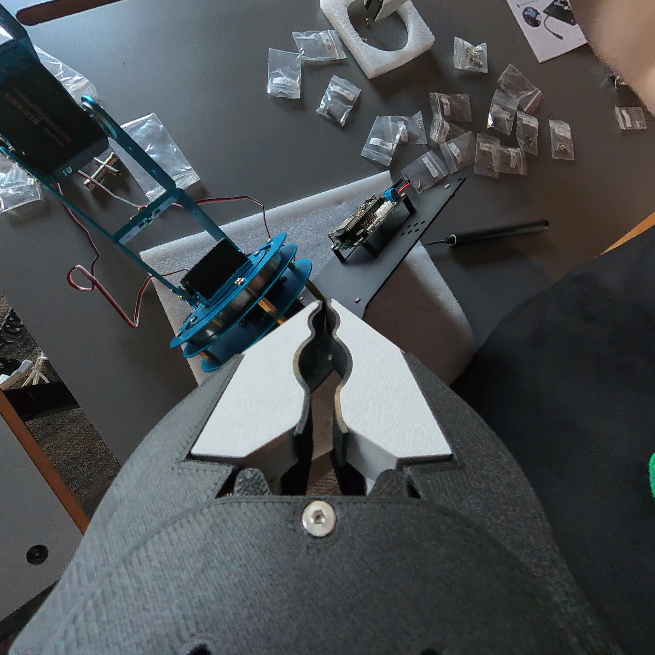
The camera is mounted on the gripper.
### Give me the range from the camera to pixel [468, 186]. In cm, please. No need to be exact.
39

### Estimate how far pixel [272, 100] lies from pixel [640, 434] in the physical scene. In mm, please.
466

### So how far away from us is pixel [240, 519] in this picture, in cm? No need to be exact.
5

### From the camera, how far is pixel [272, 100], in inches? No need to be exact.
13

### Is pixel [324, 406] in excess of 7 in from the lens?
Yes

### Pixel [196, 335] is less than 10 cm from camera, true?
No

